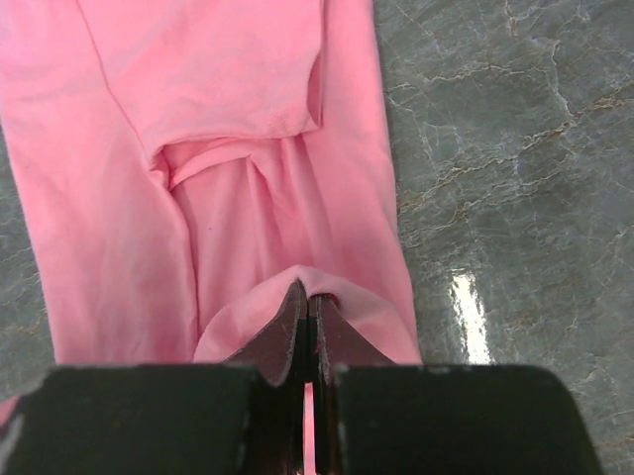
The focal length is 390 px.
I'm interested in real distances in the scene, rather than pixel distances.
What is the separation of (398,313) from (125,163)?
175 mm

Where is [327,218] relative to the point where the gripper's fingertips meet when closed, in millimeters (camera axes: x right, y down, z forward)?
(8, -31, 57)

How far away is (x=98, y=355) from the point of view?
23.7cm

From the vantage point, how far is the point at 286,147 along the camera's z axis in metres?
0.206

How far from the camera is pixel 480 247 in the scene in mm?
202

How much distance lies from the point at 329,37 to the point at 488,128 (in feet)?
0.324

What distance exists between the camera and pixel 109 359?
23.5cm

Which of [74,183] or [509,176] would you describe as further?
[74,183]

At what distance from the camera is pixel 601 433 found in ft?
0.624

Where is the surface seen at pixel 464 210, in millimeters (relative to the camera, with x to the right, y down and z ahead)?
(79, -15, 204)

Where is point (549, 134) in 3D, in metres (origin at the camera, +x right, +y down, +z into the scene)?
(0.119, -0.053, 0.195)

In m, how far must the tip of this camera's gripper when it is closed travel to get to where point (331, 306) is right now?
0.033

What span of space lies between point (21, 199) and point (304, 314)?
22.5cm

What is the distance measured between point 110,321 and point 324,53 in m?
0.200

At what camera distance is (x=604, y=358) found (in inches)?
7.48

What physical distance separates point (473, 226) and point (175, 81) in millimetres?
184

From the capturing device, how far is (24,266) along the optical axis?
0.261 m

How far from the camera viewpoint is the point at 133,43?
23.0 centimetres

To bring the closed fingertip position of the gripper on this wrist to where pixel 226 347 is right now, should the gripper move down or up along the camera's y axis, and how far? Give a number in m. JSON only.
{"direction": "down", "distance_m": 0.030}

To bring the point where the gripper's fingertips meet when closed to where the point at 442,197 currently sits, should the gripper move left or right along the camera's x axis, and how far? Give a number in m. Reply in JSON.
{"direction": "right", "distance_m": 0.070}

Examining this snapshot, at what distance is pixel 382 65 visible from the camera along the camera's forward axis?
212 millimetres

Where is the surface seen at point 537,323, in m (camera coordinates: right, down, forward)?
(0.114, 0.043, 0.196)

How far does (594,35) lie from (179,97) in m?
0.219

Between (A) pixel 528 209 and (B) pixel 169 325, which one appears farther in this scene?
(B) pixel 169 325
